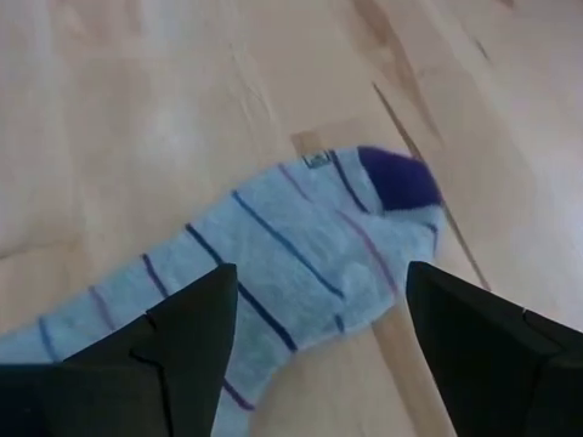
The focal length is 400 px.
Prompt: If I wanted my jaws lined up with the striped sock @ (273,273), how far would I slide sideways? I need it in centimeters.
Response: 1.7 cm to the left.

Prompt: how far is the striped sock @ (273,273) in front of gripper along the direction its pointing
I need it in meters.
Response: Roughly 0.027 m.

